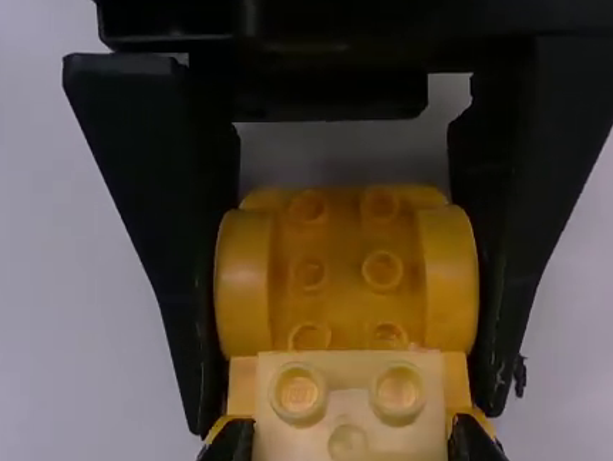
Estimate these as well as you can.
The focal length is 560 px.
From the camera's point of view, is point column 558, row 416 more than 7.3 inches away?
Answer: no
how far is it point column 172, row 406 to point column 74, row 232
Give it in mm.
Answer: 58 millimeters
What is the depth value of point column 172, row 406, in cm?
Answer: 13.6 centimeters
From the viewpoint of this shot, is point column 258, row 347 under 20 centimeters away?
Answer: yes
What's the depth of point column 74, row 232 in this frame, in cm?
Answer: 16.1 centimeters
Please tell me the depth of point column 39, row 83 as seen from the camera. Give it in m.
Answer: 0.188 meters
